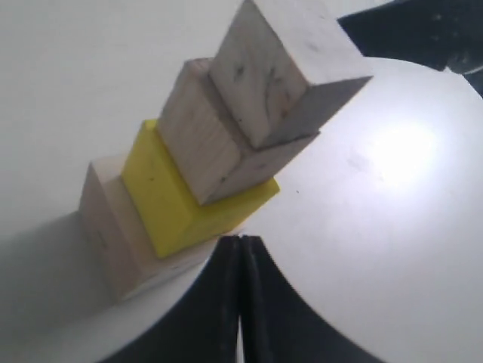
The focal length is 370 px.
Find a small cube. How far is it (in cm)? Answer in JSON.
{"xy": [287, 67], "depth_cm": 12.0}
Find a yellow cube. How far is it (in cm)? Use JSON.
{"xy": [178, 223], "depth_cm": 18.9}
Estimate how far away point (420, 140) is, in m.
0.569
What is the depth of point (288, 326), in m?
0.070
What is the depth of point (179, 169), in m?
0.181
